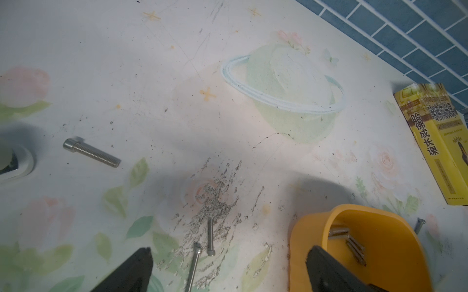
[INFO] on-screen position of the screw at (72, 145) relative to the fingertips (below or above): above
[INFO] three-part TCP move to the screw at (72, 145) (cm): left: 16, up: 2 and forward: 9
